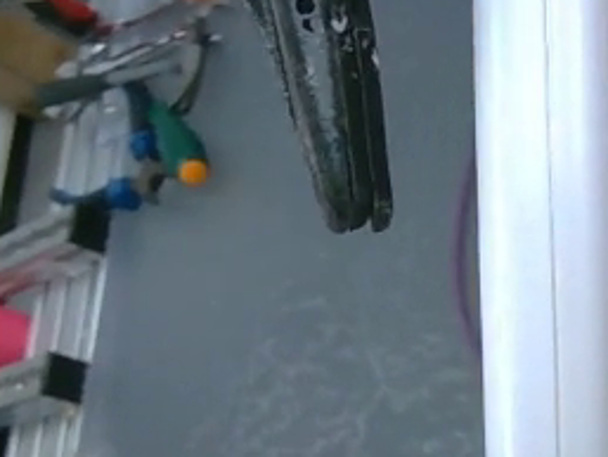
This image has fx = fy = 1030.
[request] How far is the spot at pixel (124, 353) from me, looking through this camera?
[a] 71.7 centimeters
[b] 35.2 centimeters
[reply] a
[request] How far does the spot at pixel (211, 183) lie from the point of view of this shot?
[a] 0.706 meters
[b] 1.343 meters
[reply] a
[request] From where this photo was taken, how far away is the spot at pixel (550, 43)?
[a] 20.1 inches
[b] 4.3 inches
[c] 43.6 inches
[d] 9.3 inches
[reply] b
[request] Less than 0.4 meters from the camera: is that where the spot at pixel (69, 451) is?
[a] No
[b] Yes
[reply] a
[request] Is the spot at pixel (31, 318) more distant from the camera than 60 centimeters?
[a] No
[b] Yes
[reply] b
